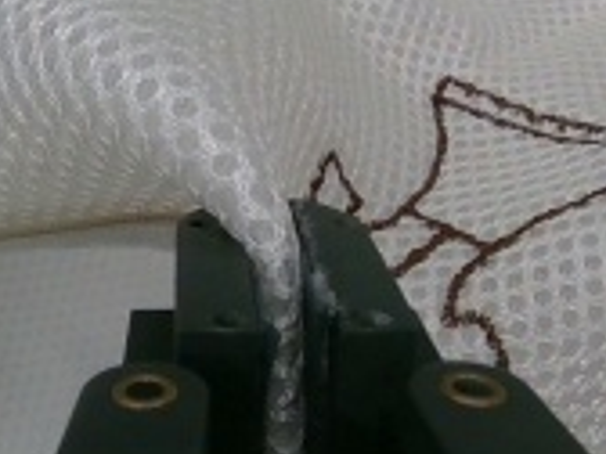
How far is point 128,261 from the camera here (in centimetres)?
15.2

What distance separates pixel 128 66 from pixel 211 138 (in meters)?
0.02

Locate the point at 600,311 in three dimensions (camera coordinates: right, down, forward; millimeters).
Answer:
(50, 15, 139)

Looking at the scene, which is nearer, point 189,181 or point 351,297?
point 351,297

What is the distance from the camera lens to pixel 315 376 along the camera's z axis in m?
0.09

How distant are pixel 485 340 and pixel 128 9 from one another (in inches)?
3.26

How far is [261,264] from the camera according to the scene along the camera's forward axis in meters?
0.10

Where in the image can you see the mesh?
[283, 261]

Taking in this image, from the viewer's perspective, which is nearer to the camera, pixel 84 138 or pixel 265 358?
pixel 265 358

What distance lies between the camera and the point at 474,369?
3.12 inches

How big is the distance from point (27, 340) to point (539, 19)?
0.510ft

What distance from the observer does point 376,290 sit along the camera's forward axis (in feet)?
0.29

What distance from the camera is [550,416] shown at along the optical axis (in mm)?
73

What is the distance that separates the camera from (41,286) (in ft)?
0.52

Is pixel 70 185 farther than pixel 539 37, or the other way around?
pixel 539 37

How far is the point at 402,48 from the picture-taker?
0.636ft

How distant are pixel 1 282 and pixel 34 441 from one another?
34 millimetres

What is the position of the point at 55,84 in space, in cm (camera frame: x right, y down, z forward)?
(-3.8, -2.2, 11.7)
